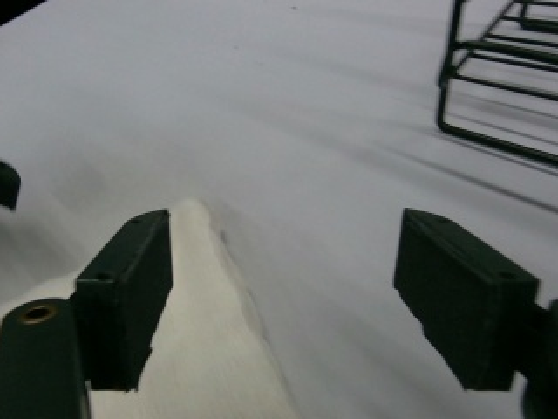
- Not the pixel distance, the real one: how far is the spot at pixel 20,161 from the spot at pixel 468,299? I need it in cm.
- About 29.0 cm apart.
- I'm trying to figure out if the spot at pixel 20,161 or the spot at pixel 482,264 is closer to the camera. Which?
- the spot at pixel 482,264
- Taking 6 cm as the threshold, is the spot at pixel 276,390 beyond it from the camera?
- Yes.
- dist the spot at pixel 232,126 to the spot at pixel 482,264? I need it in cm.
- I'd say 18.8 cm.
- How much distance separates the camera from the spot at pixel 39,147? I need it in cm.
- Close to 26.2 cm.
